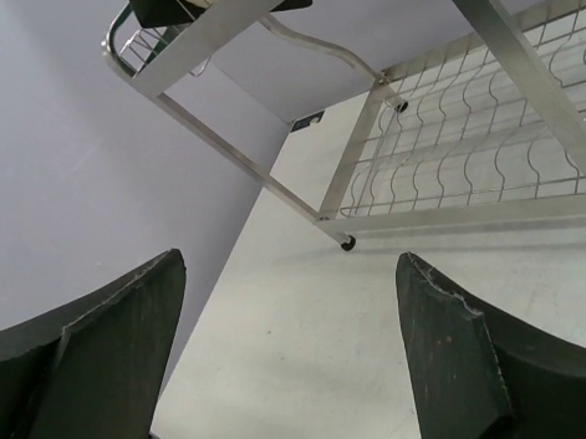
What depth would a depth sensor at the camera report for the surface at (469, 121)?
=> 653 mm
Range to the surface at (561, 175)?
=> 495 mm
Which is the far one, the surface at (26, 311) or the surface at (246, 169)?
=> the surface at (26, 311)
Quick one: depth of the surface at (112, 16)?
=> 955 mm
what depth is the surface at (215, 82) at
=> 1078 mm
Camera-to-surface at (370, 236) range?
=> 688 mm
